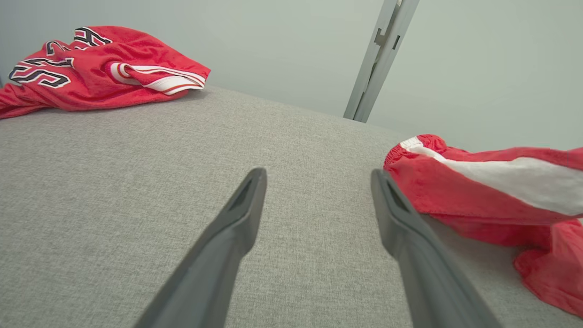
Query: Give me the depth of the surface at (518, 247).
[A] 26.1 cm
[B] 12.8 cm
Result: A
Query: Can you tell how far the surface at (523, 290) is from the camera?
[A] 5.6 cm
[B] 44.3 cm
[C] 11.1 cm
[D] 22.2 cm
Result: D
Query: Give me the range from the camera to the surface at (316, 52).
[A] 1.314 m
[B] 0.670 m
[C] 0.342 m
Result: B
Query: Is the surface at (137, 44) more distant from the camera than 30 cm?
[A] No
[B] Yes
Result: B
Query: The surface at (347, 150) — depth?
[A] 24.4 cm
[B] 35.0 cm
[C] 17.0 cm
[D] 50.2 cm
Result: B
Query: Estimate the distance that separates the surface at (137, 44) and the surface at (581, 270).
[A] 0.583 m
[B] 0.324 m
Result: A
